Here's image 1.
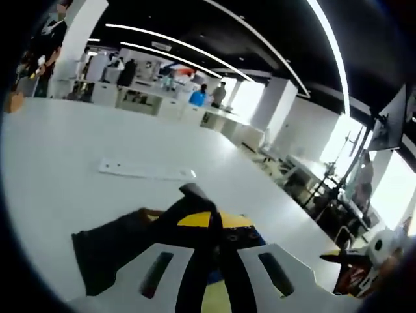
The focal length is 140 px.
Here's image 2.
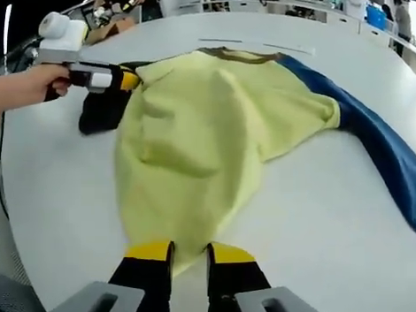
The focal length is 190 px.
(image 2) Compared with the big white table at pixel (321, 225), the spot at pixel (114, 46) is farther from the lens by 51cm.
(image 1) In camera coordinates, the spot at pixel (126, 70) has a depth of 145cm.
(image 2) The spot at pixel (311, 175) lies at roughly 14cm from the camera.
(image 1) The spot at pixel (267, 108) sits 374cm from the camera.
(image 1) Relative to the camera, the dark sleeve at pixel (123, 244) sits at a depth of 15cm.
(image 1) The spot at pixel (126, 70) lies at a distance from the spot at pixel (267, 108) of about 369cm.
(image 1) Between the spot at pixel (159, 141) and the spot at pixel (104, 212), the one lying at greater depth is the spot at pixel (159, 141).
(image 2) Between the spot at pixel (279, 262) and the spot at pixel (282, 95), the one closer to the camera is the spot at pixel (279, 262).
